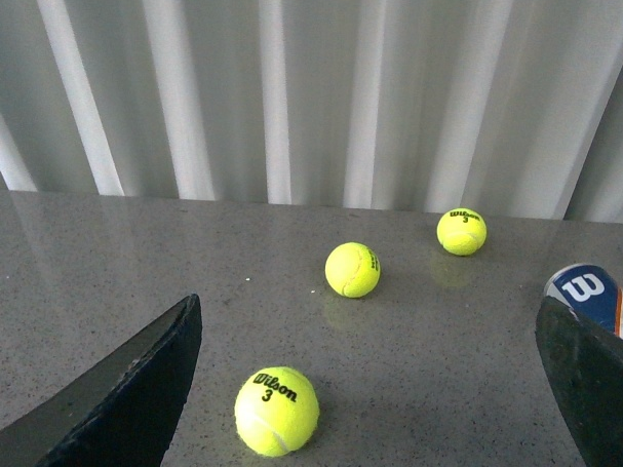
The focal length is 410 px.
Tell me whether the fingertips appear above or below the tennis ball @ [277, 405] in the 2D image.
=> above
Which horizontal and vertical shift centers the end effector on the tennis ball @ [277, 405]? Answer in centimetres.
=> left 4.7 centimeters, down 20.5 centimeters
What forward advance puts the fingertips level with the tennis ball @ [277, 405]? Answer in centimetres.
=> 12.4 centimeters
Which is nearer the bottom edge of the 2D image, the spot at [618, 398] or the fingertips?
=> the spot at [618, 398]
